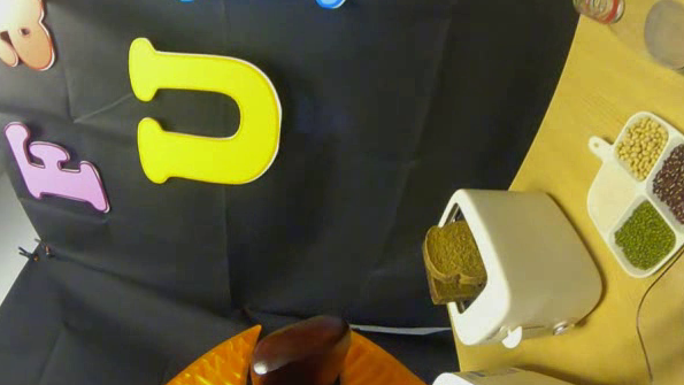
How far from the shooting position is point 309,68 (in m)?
0.582

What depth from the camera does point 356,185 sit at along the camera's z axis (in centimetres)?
73.3

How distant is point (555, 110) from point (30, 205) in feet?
4.365

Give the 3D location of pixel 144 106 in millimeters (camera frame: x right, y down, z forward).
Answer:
(-391, -193, 644)

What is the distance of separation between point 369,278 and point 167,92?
2.197ft

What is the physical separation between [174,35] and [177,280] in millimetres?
709

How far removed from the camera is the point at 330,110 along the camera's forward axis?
0.631 m

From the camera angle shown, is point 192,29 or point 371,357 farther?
point 192,29

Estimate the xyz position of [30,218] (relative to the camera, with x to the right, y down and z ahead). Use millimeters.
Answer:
(-963, 118, 856)

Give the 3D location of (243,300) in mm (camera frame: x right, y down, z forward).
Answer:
(-255, 332, 928)

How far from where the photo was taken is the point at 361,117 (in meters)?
0.636

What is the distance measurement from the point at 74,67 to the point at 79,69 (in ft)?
0.060

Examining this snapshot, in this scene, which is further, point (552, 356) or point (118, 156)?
point (118, 156)

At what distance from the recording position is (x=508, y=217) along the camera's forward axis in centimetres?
43.6

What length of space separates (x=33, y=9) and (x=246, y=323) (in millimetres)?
1059

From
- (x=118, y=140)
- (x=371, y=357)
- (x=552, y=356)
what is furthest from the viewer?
(x=118, y=140)

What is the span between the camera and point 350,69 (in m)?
0.578

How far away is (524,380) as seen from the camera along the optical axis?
373 mm

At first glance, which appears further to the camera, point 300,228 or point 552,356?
point 300,228

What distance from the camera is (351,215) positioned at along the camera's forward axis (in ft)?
2.571

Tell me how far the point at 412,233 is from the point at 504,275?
17.37 inches

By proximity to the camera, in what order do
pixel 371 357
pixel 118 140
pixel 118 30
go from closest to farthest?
1. pixel 371 357
2. pixel 118 30
3. pixel 118 140

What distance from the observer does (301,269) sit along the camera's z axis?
88.7 centimetres
